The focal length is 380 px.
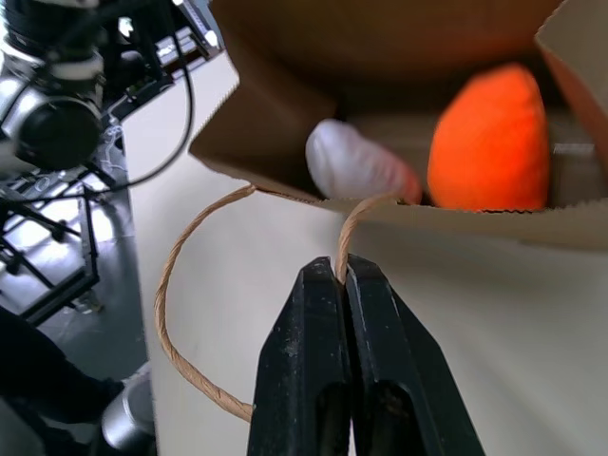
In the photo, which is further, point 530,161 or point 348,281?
point 530,161

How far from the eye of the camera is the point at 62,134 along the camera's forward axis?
0.29 metres

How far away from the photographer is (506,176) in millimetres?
194

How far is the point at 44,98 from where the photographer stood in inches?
10.82

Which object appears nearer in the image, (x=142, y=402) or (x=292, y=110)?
(x=292, y=110)

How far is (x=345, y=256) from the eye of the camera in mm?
90

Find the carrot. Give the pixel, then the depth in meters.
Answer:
(489, 138), 0.197 meters

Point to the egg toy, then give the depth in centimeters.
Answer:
[356, 166], 23.6 centimeters

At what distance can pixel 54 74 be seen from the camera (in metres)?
0.27

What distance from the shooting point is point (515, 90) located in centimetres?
19.9

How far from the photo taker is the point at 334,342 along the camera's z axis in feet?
0.20

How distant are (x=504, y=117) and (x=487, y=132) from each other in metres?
0.01

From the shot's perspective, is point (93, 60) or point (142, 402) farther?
point (142, 402)

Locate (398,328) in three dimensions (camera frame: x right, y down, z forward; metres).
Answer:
(0.018, 0.018, 0.066)

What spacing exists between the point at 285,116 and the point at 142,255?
21.2 centimetres

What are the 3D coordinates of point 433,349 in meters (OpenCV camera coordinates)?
(0.023, 0.021, 0.064)

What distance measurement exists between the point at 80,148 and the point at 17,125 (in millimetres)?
44

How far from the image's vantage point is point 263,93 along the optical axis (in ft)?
0.85

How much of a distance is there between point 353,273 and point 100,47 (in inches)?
11.91
